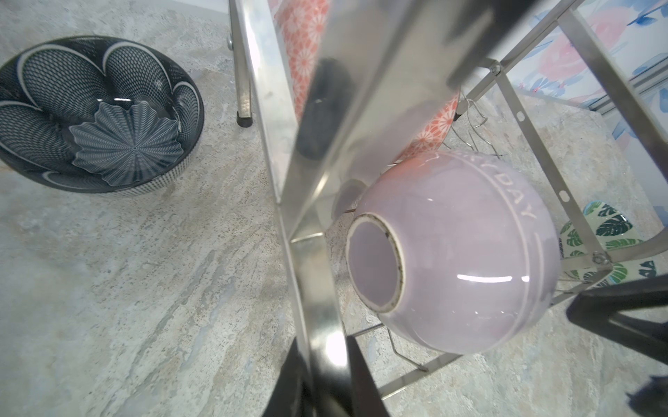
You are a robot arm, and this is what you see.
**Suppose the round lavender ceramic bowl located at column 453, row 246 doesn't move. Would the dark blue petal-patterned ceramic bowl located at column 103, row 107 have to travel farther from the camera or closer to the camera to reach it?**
closer

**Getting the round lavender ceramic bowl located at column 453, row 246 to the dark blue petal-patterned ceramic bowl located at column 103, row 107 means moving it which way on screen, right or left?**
left

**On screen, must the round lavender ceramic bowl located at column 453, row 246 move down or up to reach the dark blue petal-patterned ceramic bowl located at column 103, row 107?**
up

